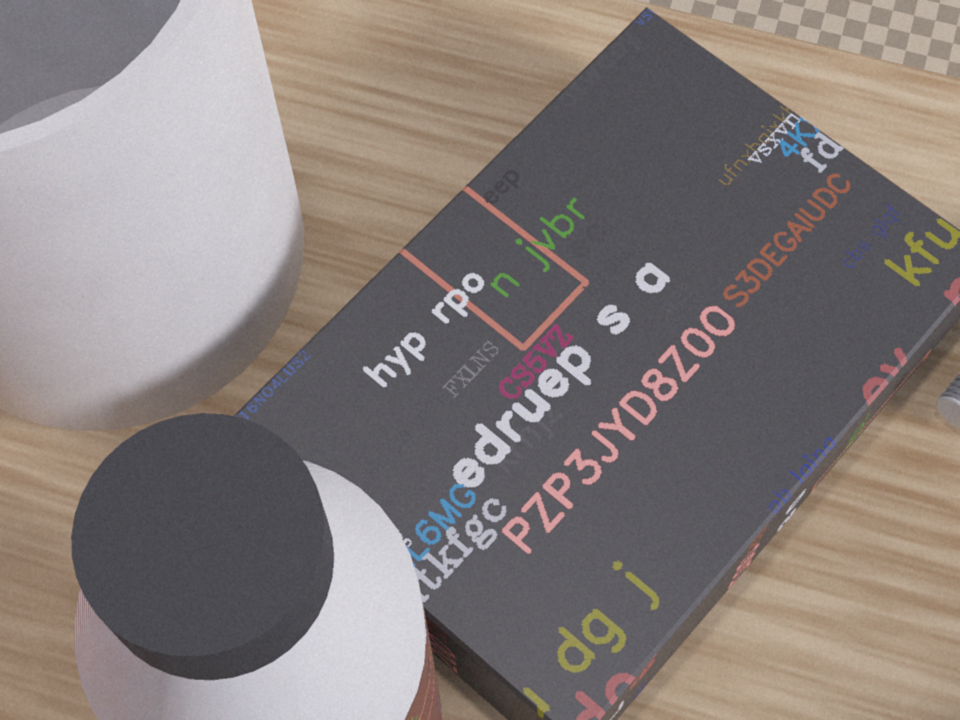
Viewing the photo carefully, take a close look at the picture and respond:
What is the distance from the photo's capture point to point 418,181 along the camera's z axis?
369 mm

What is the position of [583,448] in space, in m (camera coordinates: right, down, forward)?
(0.019, 0.017, 0.311)

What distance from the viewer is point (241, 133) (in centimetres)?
29.2

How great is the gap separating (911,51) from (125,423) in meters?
1.103

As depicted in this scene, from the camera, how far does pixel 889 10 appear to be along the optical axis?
4.422ft

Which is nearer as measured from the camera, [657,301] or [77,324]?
[77,324]

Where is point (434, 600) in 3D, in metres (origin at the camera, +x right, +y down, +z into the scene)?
(-0.008, 0.043, 0.300)

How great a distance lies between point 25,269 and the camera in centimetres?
27.8

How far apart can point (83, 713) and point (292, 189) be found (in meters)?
0.113

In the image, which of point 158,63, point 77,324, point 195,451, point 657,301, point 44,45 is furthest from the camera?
point 44,45

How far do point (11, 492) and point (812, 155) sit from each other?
0.177 metres

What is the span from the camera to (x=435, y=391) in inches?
12.44

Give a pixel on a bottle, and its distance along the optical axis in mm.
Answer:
(242,585), 194 mm

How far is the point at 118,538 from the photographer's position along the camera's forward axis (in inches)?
7.75

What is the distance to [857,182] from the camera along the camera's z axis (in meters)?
0.332

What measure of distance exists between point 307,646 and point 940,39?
4.027ft

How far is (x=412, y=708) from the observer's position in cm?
24.6

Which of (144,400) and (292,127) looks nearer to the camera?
(144,400)
